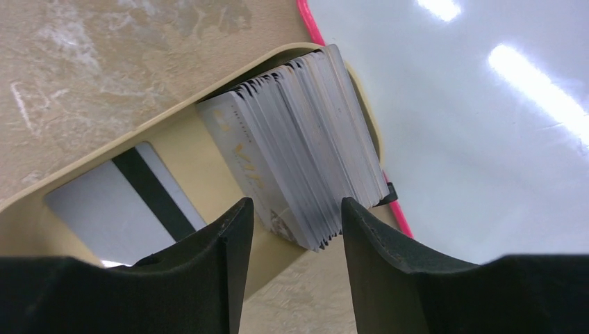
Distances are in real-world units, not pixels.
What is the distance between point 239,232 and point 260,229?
0.083 m

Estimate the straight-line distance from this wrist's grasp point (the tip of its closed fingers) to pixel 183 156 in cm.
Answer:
6.9

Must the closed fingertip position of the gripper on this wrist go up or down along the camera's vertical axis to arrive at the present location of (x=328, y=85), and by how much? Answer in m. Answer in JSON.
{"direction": "up", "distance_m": 0.055}

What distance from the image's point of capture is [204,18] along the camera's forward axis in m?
0.162

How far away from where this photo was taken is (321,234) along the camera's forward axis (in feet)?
0.502

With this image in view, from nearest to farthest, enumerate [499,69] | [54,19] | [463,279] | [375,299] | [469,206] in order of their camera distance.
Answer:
[463,279] → [375,299] → [54,19] → [499,69] → [469,206]

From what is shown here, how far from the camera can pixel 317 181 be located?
14.5cm

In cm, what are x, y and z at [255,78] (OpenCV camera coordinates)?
(-1.9, -4.0, 12.8)

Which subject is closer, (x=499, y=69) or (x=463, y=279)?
(x=463, y=279)

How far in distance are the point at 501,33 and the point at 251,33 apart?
0.133 meters

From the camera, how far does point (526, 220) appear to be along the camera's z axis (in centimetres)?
20.0

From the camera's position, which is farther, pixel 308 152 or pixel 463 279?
pixel 308 152

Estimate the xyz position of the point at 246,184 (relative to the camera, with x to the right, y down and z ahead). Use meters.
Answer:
(-0.030, 0.007, 0.172)

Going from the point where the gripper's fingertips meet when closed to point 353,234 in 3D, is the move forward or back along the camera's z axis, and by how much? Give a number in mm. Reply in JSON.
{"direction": "back", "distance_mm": 36}

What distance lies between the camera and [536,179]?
0.185 meters

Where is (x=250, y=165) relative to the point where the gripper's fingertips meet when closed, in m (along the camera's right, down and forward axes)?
(-0.023, -0.019, 0.001)

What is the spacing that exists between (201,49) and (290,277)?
0.161m

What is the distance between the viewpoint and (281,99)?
0.129 metres

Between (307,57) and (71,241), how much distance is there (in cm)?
14.7

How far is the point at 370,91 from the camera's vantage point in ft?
0.591

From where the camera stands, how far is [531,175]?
0.184 meters

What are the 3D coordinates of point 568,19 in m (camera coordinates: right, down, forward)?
(0.130, -0.074, 0.144)

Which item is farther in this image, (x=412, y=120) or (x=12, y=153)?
(x=412, y=120)

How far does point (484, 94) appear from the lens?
168 millimetres

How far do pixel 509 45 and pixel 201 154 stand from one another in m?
0.174

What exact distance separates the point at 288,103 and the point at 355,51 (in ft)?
0.220

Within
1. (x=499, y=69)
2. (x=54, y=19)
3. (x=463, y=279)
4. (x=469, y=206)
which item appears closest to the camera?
(x=463, y=279)
